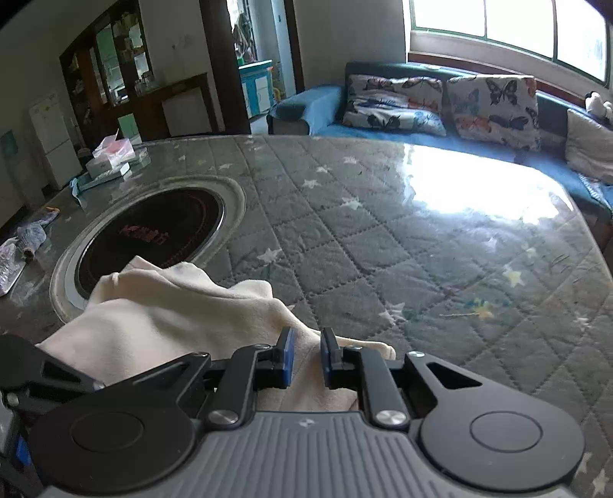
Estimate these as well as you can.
### What distance is point (374,63) from the camera at?
146.3 cm.

### What distance is point (229,297) from the camera at?
18.1 cm.

### What distance is point (84,234) from the camera at?
36.1 cm.

### What distance is point (409,117) from the camera at?
130.9 cm.

